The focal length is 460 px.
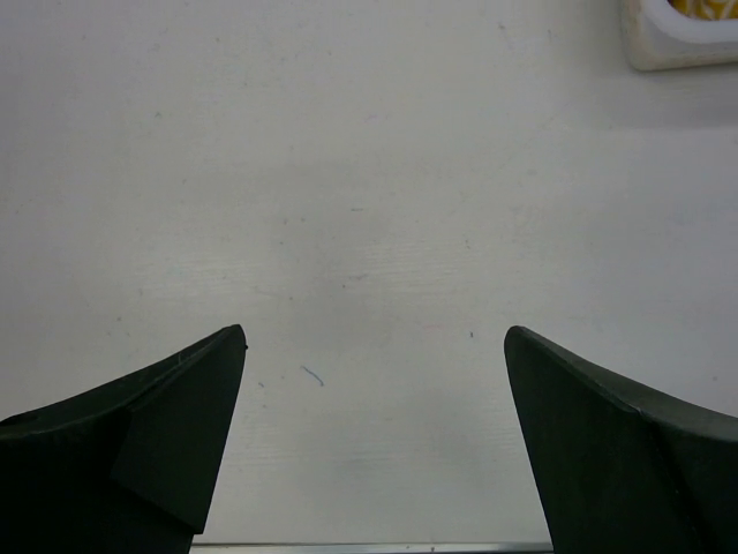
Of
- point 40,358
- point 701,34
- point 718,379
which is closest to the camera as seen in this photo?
point 701,34

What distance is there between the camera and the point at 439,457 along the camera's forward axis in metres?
0.36

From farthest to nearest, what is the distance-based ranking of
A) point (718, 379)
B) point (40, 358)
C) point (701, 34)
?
1. point (40, 358)
2. point (718, 379)
3. point (701, 34)

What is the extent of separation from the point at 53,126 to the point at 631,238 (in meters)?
0.53

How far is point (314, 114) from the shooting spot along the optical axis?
40.1 cm

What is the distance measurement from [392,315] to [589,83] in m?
0.26

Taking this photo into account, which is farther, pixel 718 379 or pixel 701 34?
pixel 718 379

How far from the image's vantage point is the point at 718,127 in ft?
1.22

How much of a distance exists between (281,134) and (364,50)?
0.349 feet

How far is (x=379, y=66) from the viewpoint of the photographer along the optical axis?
0.40 metres

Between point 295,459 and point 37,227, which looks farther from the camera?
point 37,227

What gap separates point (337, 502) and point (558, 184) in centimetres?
31.9

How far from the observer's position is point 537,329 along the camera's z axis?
14.42 inches

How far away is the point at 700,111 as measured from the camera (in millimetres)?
373

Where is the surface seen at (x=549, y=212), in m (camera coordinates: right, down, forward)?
(0.142, -0.059, 0.375)

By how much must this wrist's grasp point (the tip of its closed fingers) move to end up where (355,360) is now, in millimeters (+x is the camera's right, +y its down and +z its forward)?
(-17, 45, 227)

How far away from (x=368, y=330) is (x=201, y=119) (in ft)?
0.80

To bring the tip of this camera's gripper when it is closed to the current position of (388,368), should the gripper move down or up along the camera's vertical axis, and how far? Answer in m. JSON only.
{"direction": "down", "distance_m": 0.051}

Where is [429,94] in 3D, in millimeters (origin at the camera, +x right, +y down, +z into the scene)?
(45, -166, 394)

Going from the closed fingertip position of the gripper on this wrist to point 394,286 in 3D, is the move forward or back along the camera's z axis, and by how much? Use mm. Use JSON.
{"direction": "forward", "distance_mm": 230}

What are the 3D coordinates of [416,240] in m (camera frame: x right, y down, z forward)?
(0.032, -0.037, 0.382)

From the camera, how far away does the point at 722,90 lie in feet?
1.22

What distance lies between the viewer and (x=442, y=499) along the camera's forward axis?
360mm

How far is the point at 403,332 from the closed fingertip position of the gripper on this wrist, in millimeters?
228

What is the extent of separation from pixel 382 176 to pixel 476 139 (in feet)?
0.28

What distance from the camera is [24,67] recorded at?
432 mm
